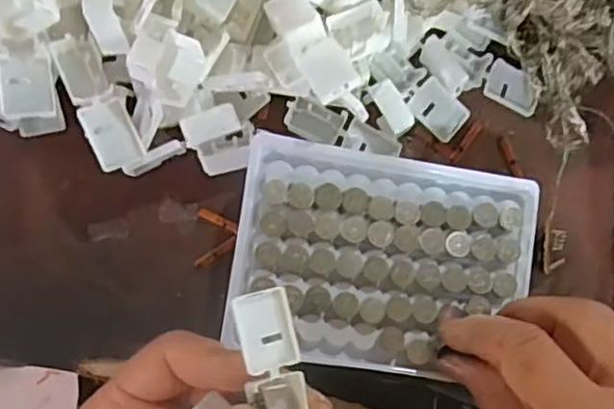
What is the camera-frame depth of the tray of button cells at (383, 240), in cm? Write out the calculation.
Edge pixels: (235, 238), (529, 291)
True span across the line of sight ≈ 13.1 cm
Apparent span = √((529 - 235)² + (291 - 238)²) = 299 px
Focal length ≈ 660 px
Distance = focal length · true span / apparent span = 660 · 13.1 / 299 = 28.9 cm
